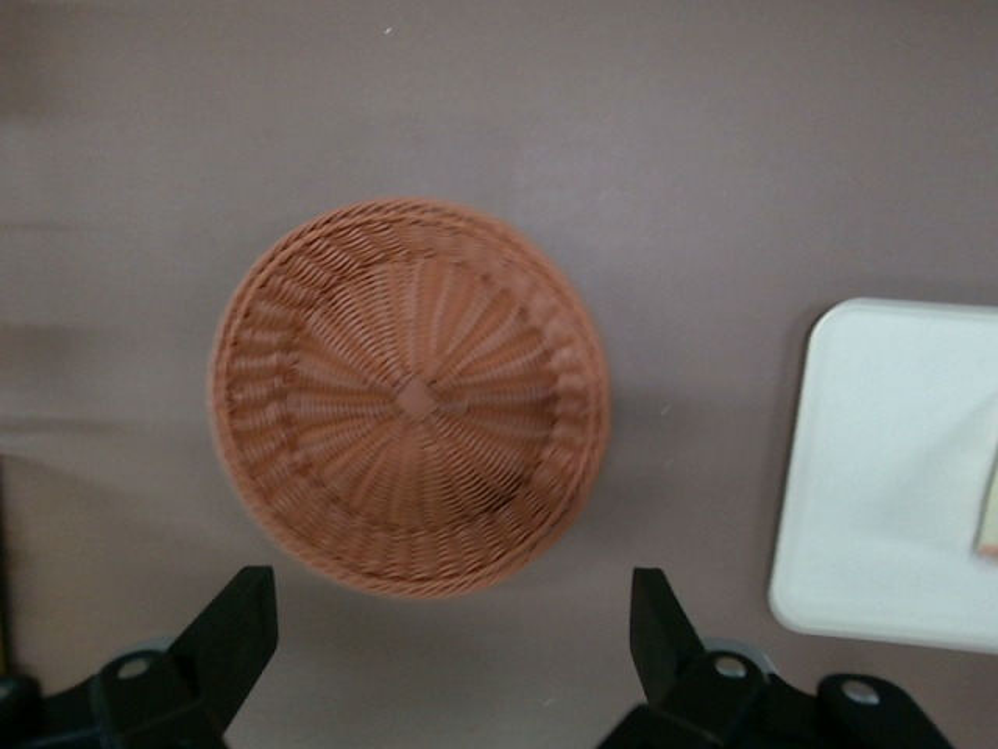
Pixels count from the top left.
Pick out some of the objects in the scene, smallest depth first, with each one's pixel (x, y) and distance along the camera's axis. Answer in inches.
white plastic tray: [895, 448], 18.4 in
brown wicker basket: [409, 397], 18.8 in

